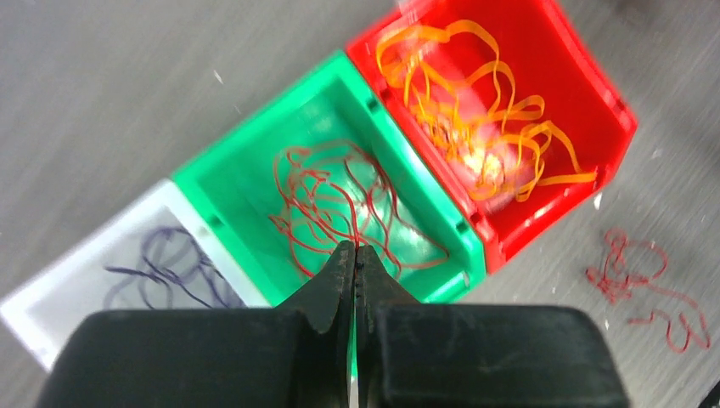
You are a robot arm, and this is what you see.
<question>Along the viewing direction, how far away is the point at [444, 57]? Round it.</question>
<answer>From where the picture was taken, the point at [444, 57] is about 28 cm away.</answer>
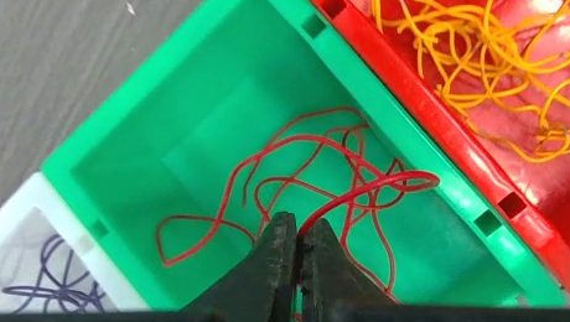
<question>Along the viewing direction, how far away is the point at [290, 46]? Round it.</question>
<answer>From where the picture was taken, the point at [290, 46] is about 26 cm away.</answer>
